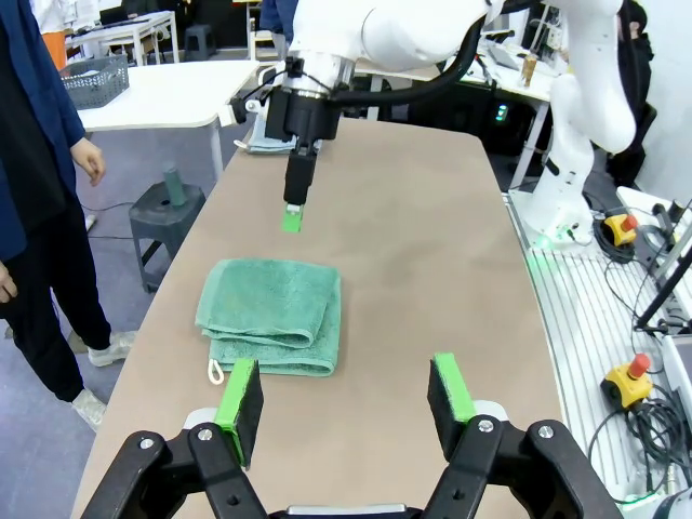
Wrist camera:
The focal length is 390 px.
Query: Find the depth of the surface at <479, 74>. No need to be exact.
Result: ~182 cm.
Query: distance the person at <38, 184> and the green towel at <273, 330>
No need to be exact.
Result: ~64 cm.
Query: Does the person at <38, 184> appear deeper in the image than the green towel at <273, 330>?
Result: Yes.
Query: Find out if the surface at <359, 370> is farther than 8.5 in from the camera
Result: Yes.
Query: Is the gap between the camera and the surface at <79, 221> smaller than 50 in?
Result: Yes.
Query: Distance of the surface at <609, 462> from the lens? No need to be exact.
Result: ~52 cm.
